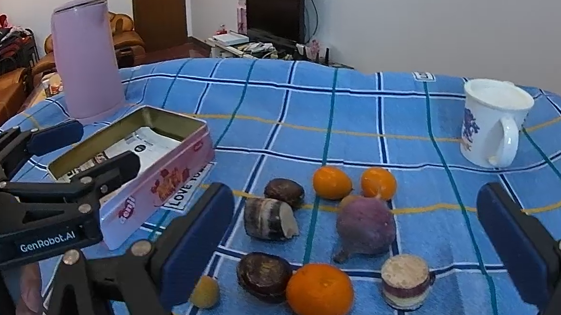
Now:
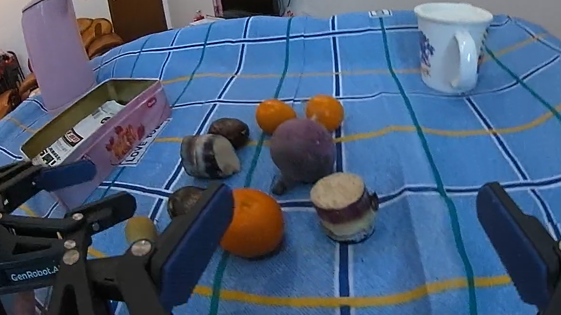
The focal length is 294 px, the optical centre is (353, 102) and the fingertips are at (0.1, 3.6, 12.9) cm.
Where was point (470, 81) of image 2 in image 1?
[508, 162]
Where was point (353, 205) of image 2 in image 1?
[420, 285]
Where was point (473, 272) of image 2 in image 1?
out of view
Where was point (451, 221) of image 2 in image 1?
[491, 295]
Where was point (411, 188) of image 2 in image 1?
[458, 266]
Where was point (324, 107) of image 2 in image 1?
[381, 181]
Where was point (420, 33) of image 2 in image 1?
[466, 110]
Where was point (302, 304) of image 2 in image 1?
out of view
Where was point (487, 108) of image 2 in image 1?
[518, 186]
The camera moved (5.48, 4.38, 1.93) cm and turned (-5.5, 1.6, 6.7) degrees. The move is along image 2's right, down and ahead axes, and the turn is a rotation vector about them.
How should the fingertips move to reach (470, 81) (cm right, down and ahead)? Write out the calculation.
Match in image 1: (508, 162)
Lens distortion: too large to triangulate
Depth by eye ≈ 30.1 cm
Right of the camera ≈ 12.7 cm
Down from the camera ≈ -2.3 cm
Offset = (right, down, depth) - fingertips = (12.7, -2.3, 30.1) - (0.1, 3.6, 12.9) = (12.6, -5.9, 17.2) cm
Between the fingers? no
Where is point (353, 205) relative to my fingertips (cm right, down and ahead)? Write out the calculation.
Match in image 1: (420, 285)
Lens distortion: too large to triangulate
Depth by eye ≈ 16.4 cm
Right of the camera ≈ 0.0 cm
Down from the camera ≈ 6.1 cm
Offset = (right, down, depth) - fingertips = (0.0, 6.1, 16.4) - (0.1, 3.6, 12.9) = (-0.1, 2.5, 3.5) cm
Between the fingers? no
